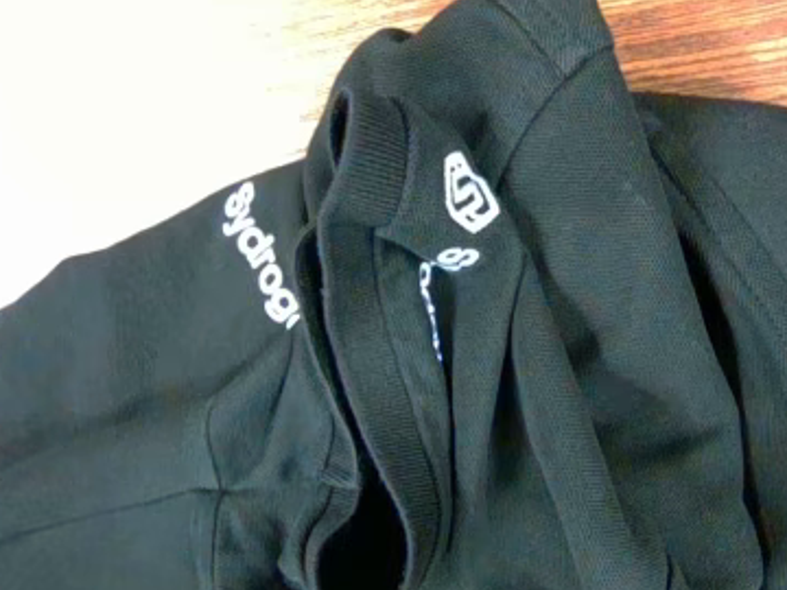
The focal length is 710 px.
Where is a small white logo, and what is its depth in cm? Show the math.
Location: (471, 199)
Edges: (444, 162), (486, 226)
Apparent size = √((486 − 444)² + (226 − 162)²) = 77 px
Actual size ≈ 1.8 cm
Depth = focal length × actual size ÷ apparent size = 710 × 1.8 ÷ 77 = 16.6 cm
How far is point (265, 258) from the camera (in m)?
0.214
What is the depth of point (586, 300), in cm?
18.6
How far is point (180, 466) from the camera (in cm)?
23.0
